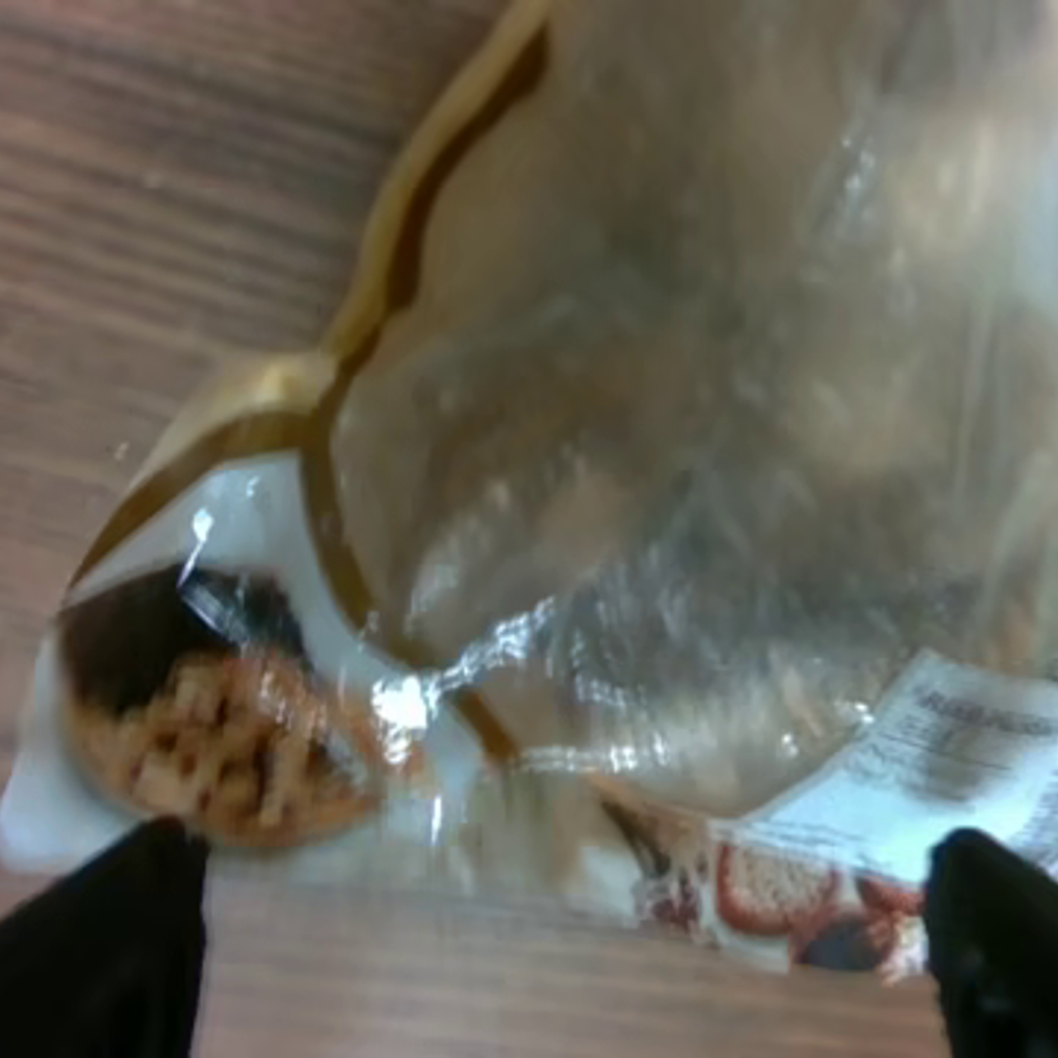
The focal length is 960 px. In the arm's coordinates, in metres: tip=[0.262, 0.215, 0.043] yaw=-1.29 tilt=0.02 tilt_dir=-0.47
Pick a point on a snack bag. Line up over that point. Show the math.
Snack bag: pixel (765, 515)
Spot straight below the gripper: (588, 740)
Gap right in the picture ~ 0.021 m
Gap up in the picture ~ 0.024 m
Picture right, in the arm's axes = (cos(yaw), sin(yaw)) = (cos(-1.29), sin(-1.29)) = (0.277, -0.961)
Picture up, in the arm's axes = (-sin(yaw), cos(yaw)) = (0.961, 0.277)
Move = gap right * picture right + gap up * picture up = 0.021 * (0.277, -0.961) + 0.024 * (0.961, 0.277) = (0.029, -0.014) m
Target = tip + move = (0.262, 0.215) + (0.029, -0.014) = (0.291, 0.201) m
Length of the move = sqrt(0.029**2 + (-0.014)**2) = 0.032 m
Lined up to begin with (within 0.02 m)? 0.032 >= 0.02, so no
